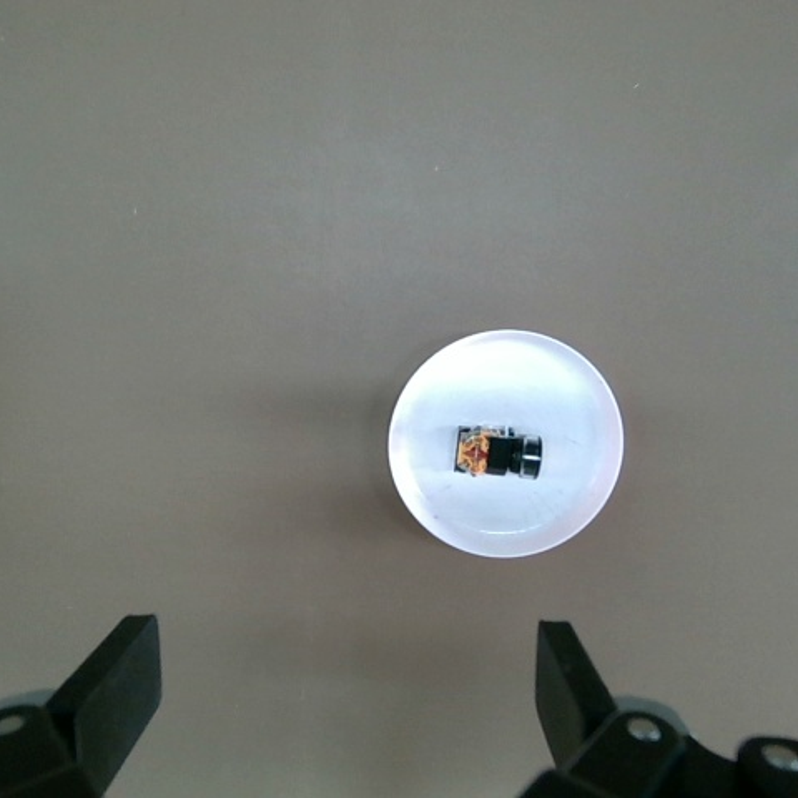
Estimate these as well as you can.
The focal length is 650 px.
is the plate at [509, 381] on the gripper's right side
yes

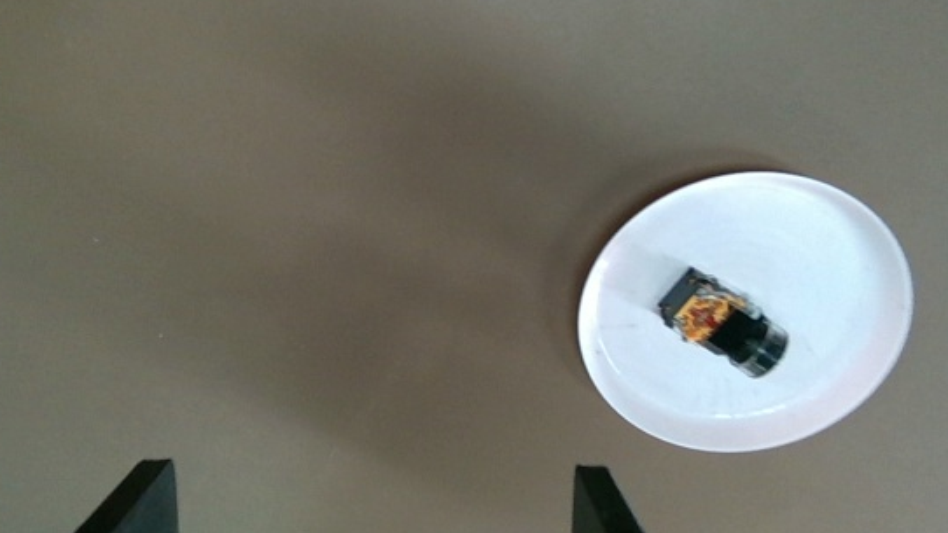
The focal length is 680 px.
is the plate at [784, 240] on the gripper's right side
yes

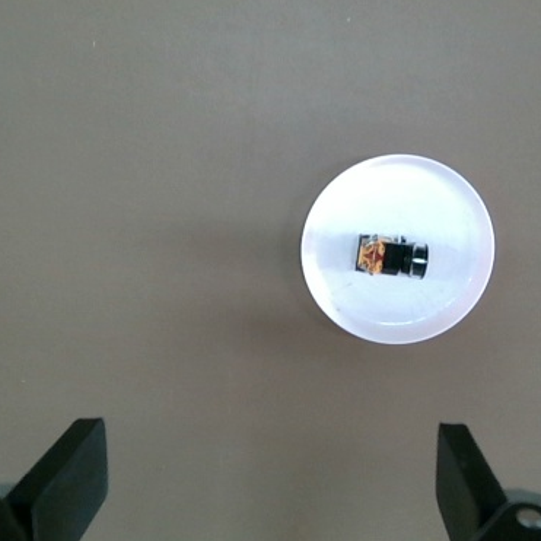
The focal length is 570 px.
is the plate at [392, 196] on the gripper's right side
yes

